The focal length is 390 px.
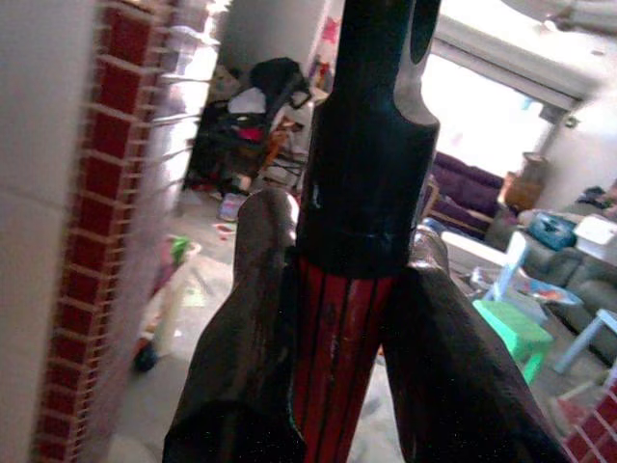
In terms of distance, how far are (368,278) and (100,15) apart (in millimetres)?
415

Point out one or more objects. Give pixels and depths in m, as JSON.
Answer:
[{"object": "black-capped red broom handle", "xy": [337, 339], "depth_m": 0.080}]

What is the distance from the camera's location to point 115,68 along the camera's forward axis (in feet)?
1.27

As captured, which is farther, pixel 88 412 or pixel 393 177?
pixel 88 412

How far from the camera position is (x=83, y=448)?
60.5 cm

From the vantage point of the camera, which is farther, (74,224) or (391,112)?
(74,224)

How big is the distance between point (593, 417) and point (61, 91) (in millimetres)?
999

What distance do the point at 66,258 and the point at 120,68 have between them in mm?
235

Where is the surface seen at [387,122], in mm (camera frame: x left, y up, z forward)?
(-12, 17, 64)

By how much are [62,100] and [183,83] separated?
130 mm

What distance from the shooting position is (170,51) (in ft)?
1.31

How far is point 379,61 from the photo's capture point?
0.199 ft

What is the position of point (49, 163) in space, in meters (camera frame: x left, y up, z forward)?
(0.292, 0.075, 0.437)

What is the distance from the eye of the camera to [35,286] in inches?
19.57

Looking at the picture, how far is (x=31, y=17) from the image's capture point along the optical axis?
380mm

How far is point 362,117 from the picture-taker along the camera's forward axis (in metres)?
0.06

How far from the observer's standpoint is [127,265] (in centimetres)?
50.2

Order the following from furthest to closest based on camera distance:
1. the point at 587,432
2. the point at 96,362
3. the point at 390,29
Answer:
the point at 587,432 → the point at 96,362 → the point at 390,29
